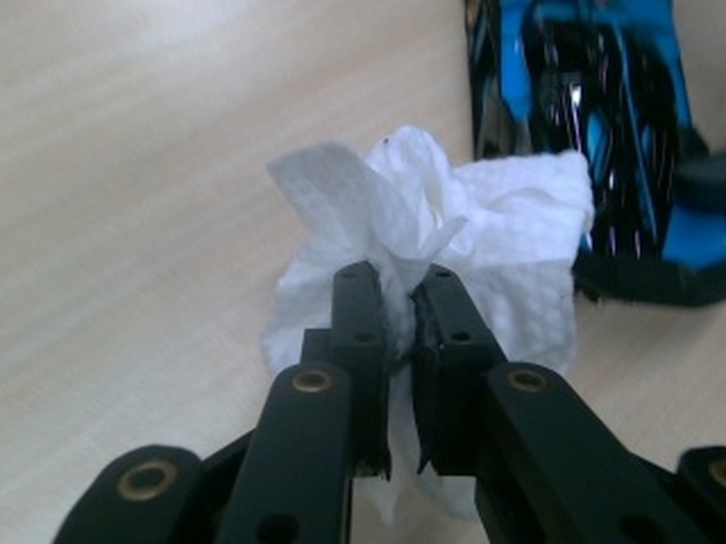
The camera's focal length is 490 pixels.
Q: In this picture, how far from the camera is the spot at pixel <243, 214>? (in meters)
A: 0.148 m
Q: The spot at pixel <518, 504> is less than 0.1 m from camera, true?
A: yep
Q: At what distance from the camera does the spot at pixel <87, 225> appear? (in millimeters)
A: 140 mm
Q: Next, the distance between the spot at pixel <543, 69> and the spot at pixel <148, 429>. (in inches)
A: 5.8 in
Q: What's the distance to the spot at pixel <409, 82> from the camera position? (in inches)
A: 6.9 in
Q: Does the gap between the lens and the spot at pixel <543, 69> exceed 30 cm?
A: nope
